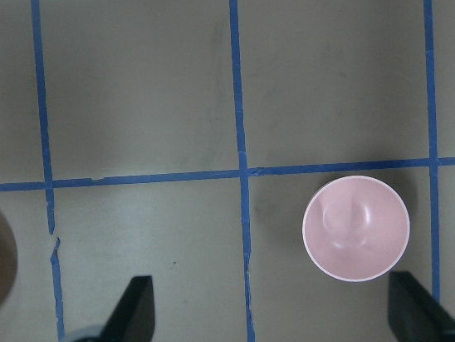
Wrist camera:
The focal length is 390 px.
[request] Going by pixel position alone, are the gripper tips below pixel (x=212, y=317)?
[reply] No.
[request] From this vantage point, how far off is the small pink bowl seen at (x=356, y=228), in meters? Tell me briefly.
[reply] It's roughly 0.477 metres from the lens.
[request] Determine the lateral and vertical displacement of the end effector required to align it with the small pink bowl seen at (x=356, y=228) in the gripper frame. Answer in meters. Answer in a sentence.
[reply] It's 0.130 metres right and 0.080 metres down in the gripper's frame.
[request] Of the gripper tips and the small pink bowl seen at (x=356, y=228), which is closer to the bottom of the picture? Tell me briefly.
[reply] The gripper tips are closer to the bottom edge than the small pink bowl seen at (x=356, y=228).
